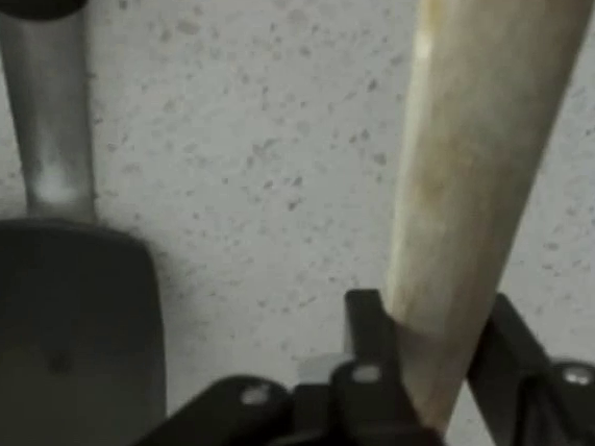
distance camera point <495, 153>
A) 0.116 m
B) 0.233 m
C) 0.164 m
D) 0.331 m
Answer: A)
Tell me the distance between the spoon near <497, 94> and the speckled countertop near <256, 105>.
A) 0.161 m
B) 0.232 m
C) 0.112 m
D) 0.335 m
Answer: C)
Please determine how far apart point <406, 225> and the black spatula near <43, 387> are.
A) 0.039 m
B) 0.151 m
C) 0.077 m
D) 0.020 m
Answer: B)
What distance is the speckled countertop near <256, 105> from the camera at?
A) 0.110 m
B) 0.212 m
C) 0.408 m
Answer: B)
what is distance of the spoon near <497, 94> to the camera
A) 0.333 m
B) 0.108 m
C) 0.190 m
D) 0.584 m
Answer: B)
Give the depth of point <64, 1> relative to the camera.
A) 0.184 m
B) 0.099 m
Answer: A)
